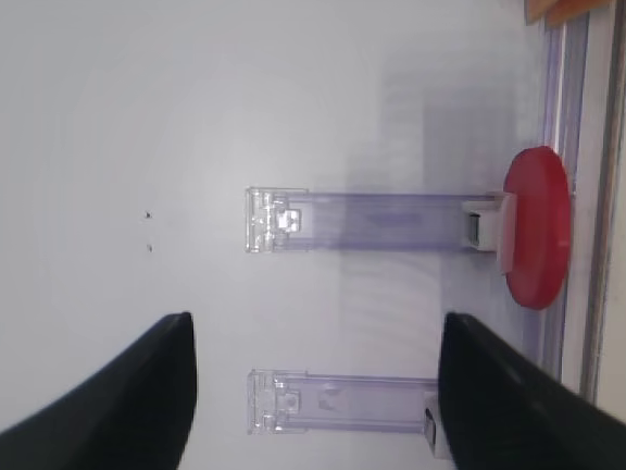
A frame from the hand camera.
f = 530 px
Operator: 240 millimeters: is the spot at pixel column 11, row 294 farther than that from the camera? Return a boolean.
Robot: True
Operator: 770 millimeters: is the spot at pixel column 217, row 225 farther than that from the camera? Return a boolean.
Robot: False
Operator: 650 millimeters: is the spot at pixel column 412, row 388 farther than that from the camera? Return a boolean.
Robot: False
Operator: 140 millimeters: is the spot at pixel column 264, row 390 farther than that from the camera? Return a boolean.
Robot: True
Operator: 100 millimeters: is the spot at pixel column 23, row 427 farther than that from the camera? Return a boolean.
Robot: False
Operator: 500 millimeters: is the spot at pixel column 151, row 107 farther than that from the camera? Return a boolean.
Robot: False
